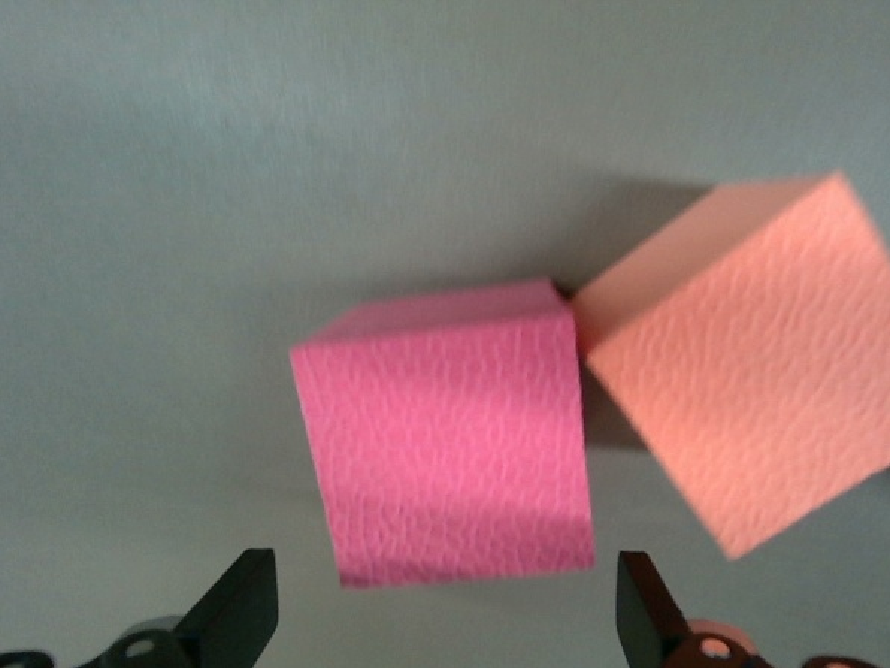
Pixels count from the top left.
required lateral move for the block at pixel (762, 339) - Right
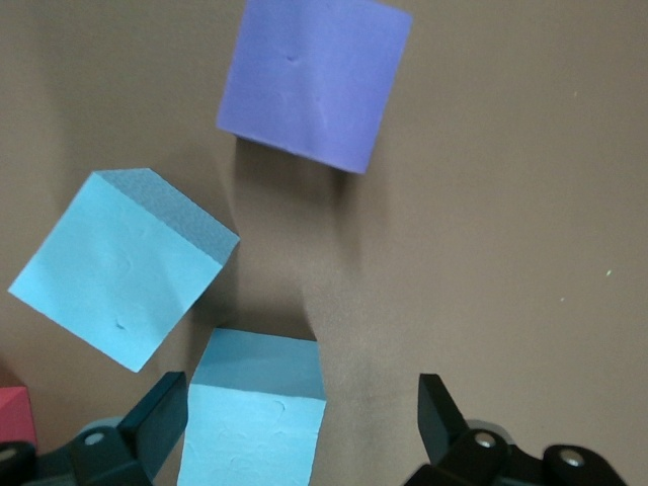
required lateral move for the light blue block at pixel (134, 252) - Left
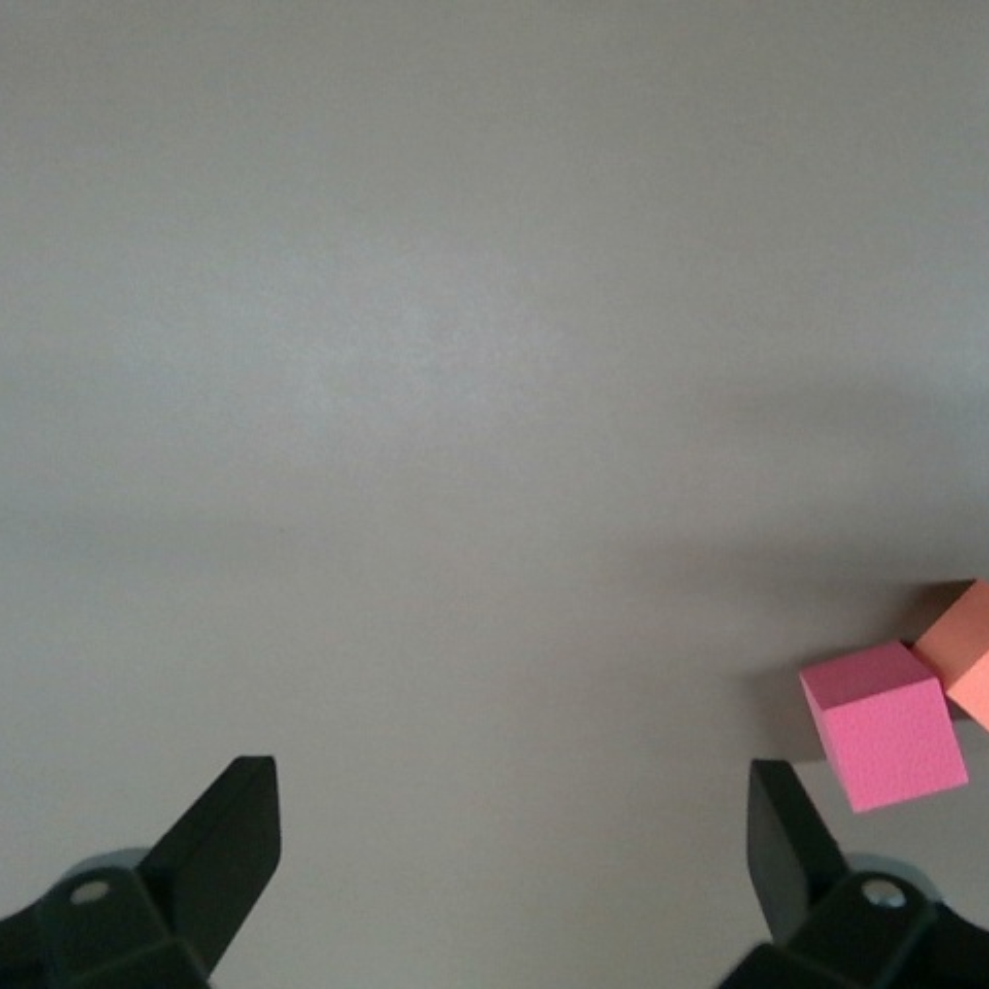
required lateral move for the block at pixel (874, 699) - Right
